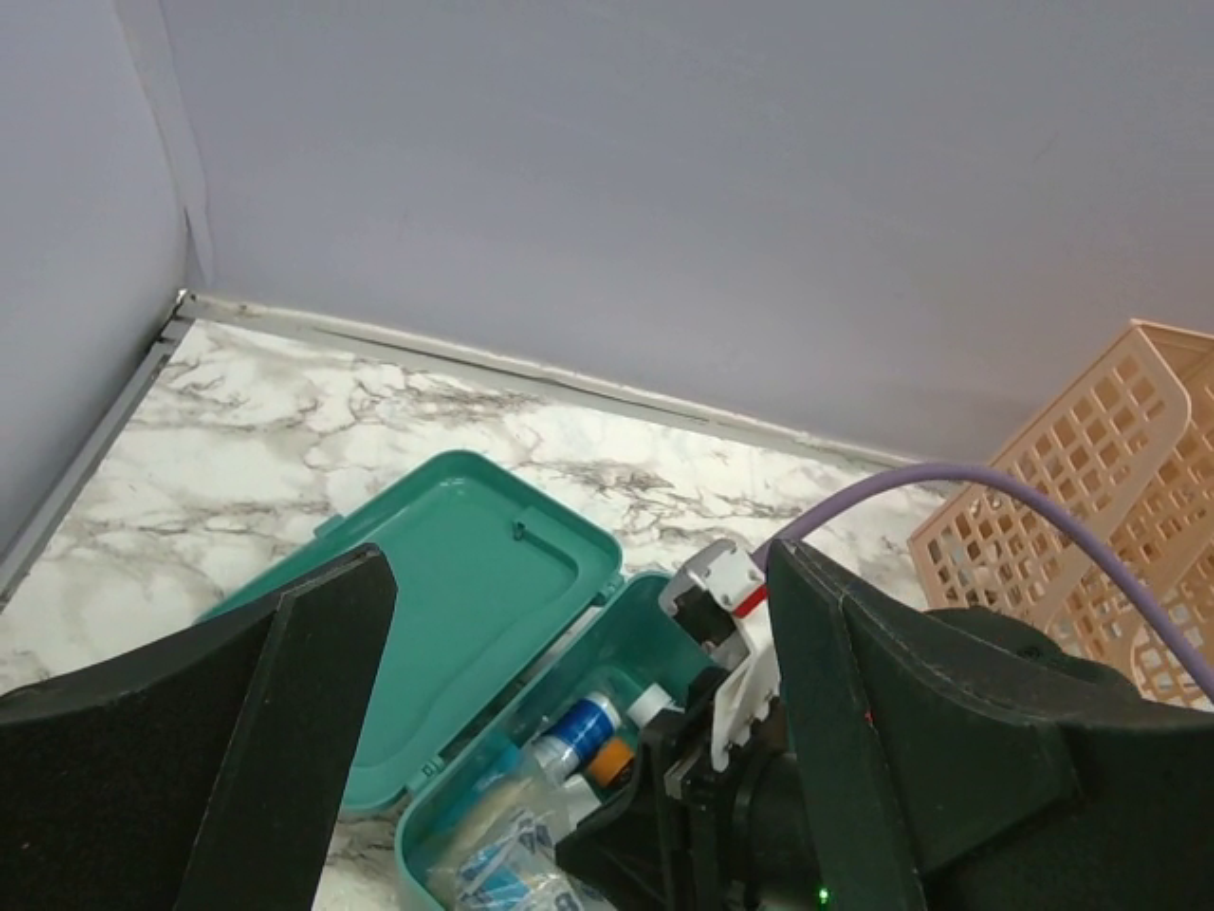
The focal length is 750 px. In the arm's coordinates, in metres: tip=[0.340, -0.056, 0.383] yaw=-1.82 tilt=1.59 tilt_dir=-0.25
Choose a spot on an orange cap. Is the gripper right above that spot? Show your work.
Orange cap: pixel (609, 763)
Going straight down, the gripper lands at: (450, 879)
Offset right in the picture ≈ 0.092 m
Offset up in the picture ≈ 0.077 m
Picture right, in the arm's axes = (cos(yaw), sin(yaw)) = (cos(-1.82), sin(-1.82)) = (-0.247, -0.969)
Picture up, in the arm's axes = (-sin(yaw), cos(yaw)) = (0.969, -0.247)
Move = offset right · picture right + offset up · picture up = 0.092 · (-0.247, -0.969) + 0.077 · (0.969, -0.247) = (0.052, -0.108) m
Goal = tip + move = (0.340, -0.056) + (0.052, -0.108) = (0.392, -0.164) m
Distance to move = √(0.052² + (-0.108)²) = 0.120 m
Lined up (within 0.02 m)? 0.120 ≥ 0.02, so no
